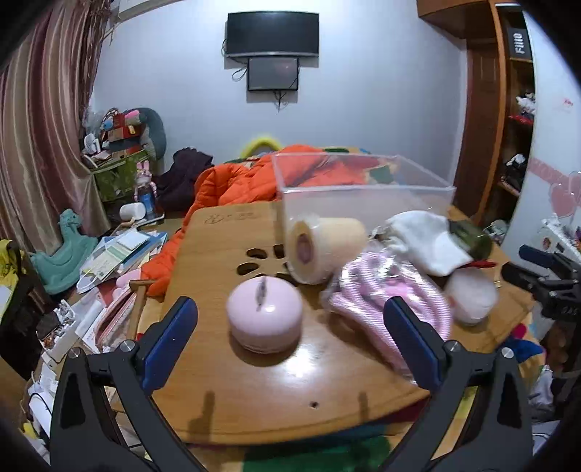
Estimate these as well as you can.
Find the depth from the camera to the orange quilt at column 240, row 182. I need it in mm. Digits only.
491
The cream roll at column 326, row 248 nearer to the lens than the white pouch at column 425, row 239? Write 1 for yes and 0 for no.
1
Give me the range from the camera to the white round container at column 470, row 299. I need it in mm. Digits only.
157
